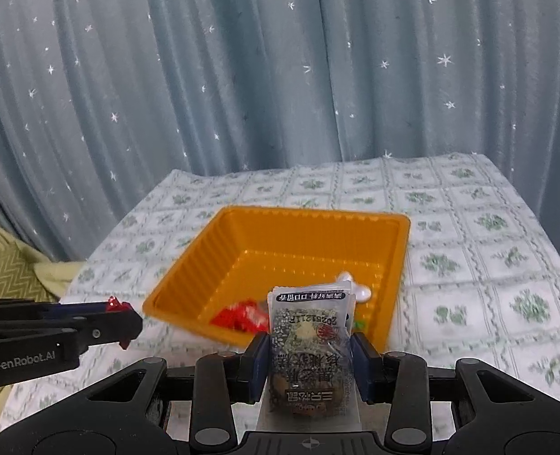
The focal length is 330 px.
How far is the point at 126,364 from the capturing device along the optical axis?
37.9 cm

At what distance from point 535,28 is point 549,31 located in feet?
0.131

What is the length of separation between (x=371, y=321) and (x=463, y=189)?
0.343m

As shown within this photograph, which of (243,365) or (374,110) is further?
(374,110)

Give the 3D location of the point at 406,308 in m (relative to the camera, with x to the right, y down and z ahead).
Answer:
(0.144, 0.091, 0.358)

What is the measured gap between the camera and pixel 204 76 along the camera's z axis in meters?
0.723

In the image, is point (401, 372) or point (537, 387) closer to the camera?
point (401, 372)

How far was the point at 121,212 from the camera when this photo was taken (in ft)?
3.193

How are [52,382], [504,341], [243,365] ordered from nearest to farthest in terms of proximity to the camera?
[243,365], [504,341], [52,382]

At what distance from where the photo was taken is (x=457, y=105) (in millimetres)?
622

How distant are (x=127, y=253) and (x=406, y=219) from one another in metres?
0.498

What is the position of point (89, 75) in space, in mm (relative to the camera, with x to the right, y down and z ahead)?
(-520, -420, 740)

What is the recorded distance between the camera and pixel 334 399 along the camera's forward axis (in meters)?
0.119

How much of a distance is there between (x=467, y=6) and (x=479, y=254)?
19.95 inches

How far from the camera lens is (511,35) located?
541 millimetres

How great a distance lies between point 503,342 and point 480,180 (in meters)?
0.369

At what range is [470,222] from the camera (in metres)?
0.454

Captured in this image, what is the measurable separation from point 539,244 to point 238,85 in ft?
2.306

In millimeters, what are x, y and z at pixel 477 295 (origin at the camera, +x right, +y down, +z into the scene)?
(231, 77, 339)

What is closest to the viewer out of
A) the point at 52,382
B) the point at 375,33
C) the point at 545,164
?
the point at 52,382

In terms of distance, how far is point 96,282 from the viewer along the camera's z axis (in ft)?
1.791

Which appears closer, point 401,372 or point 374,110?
point 401,372

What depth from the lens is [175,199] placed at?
0.750 metres
